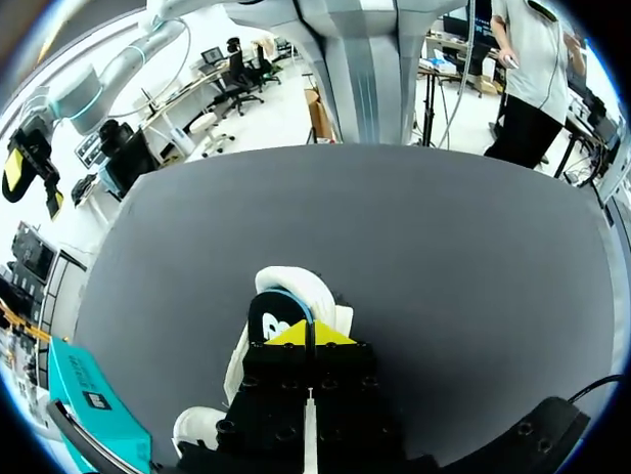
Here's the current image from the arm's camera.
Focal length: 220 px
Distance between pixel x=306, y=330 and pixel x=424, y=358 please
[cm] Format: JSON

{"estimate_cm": 18.2}

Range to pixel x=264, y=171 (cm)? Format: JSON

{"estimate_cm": 42.6}

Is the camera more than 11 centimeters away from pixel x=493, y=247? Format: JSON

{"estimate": true}

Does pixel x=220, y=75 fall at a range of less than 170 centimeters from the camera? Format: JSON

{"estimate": false}

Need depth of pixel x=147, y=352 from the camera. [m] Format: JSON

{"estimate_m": 0.255}

